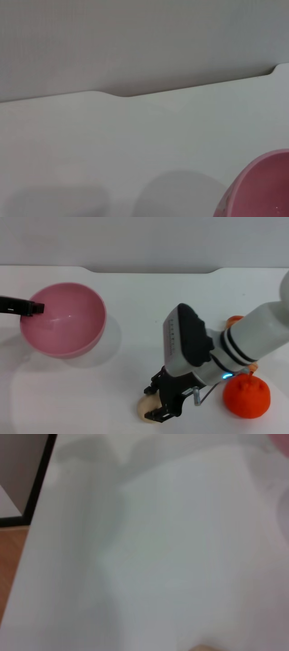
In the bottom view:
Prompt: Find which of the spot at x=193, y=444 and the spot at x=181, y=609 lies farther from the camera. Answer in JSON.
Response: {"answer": "spot at x=193, y=444"}

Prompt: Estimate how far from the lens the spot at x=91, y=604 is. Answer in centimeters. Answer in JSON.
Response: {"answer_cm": 23.3}

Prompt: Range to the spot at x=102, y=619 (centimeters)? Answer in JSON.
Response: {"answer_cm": 22.4}

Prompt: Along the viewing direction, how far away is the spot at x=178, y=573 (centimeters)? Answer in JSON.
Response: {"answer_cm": 24.1}

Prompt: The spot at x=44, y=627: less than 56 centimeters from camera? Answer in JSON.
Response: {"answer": true}

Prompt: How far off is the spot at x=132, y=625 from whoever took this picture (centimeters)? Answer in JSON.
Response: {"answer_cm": 21.9}

